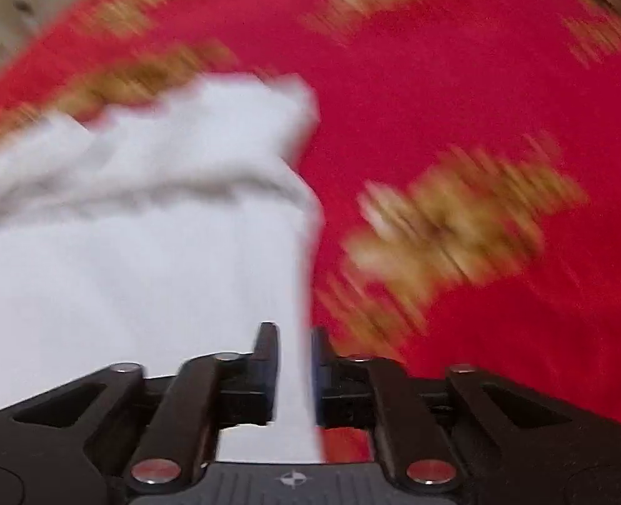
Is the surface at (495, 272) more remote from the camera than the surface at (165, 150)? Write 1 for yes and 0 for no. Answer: 0
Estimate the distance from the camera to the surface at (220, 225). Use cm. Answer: Around 39.3 centimeters
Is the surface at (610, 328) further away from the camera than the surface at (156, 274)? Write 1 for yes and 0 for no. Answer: 0
